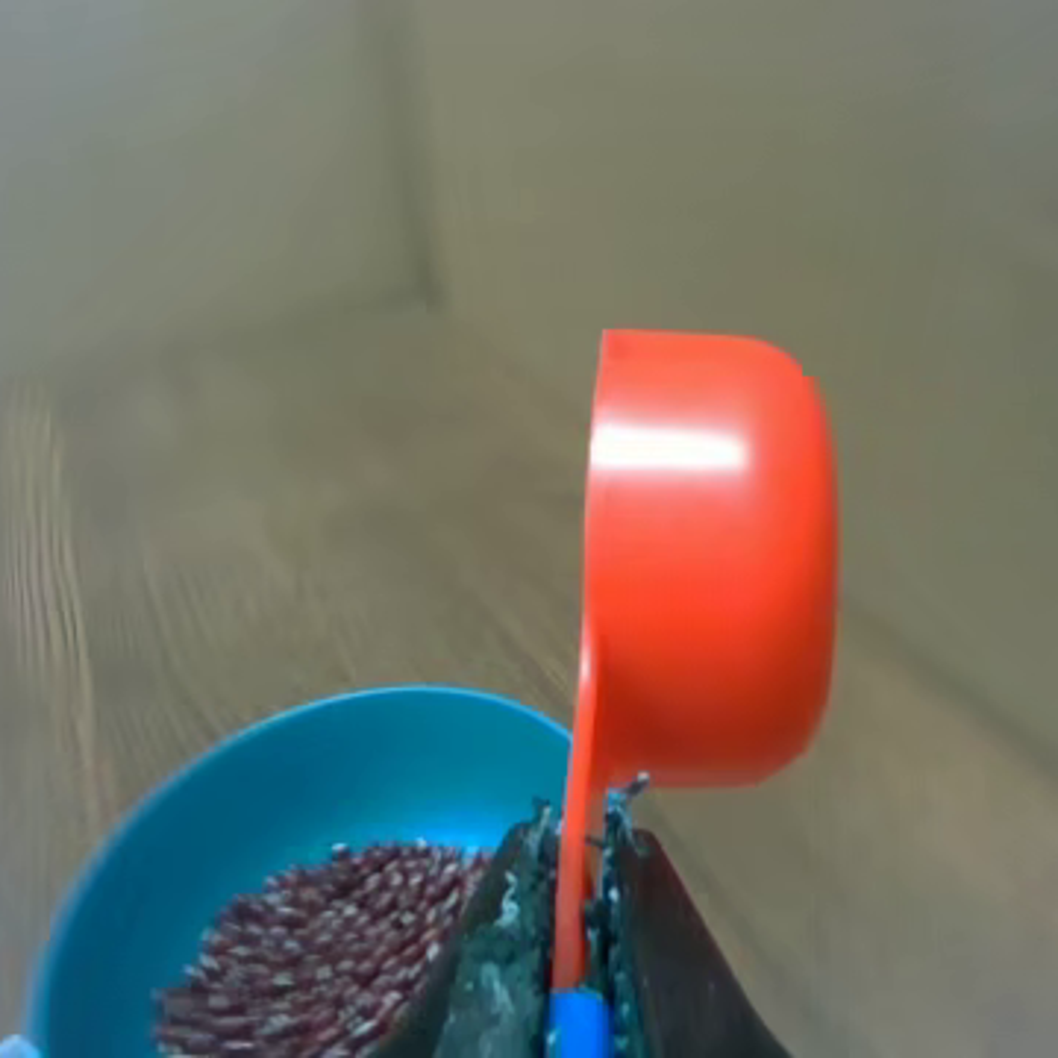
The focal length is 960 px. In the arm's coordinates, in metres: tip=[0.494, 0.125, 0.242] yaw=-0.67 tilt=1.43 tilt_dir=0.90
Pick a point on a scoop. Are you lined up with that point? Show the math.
Scoop: pixel (709, 527)
Where the gripper would land, going straight down: below the picture
Offset right in the picture ~ 0.012 m
Offset up in the picture ~ 0.021 m
Picture right, in the arm's axes = (cos(yaw), sin(yaw)) = (cos(-0.67), sin(-0.67)) = (0.784, -0.621)
Picture up, in the arm's axes = (-sin(yaw), cos(yaw)) = (0.621, 0.784)
Move = offset right * picture right + offset up * picture up = 0.012 * (0.784, -0.621) + 0.021 * (0.621, 0.784) = (0.022, 0.009) m
Goal = tip + move = (0.494, 0.125) + (0.022, 0.009) = (0.516, 0.134) m
Distance to move = sqrt(0.022**2 + 0.009**2) = 0.024 m
Lined up (within 0.02 m)? 0.024 >= 0.02, so no
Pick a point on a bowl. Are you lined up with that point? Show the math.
Bowl: pixel (395, 762)
Where the gripper would land, going straight down: below the picture
Offset right in the picture ~ -0.083 m
Offset up in the picture ~ 0.182 m
Picture right, in the arm's axes = (cos(yaw), sin(yaw)) = (cos(-0.67), sin(-0.67)) = (0.784, -0.621)
Picture up, in the arm's axes = (-sin(yaw), cos(yaw)) = (0.621, 0.784)
Move = offset right * picture right + offset up * picture up = -0.083 * (0.784, -0.621) + 0.182 * (0.621, 0.784) = (0.048, 0.194) m
Goal = tip + move = (0.494, 0.125) + (0.048, 0.194) = (0.542, 0.319) m
Distance to move = sqrt(0.048**2 + 0.194**2) = 0.200 m
Lined up (within 0.02 m)? 0.200 >= 0.02, so no
